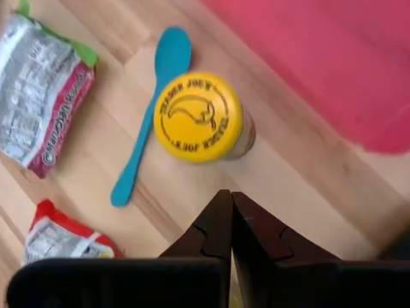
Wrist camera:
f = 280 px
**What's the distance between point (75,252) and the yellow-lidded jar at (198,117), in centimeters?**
19.3cm

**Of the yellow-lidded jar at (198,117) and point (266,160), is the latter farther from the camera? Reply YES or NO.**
YES

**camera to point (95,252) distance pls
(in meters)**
0.260m

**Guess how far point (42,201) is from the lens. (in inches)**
11.4in

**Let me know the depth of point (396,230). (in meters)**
0.218m

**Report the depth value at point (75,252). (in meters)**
0.257m

